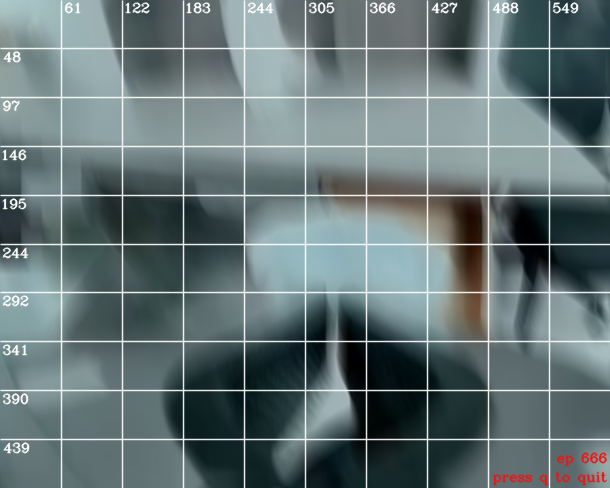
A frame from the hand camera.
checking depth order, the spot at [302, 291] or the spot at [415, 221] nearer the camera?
spot at [302, 291]
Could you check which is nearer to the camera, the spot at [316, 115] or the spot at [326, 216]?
spot at [326, 216]
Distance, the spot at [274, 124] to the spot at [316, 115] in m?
0.05
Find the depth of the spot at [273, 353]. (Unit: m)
0.08
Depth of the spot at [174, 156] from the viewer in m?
0.27
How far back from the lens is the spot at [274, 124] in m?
0.29
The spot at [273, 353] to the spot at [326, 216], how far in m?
0.06
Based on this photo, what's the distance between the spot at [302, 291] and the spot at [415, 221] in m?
0.25
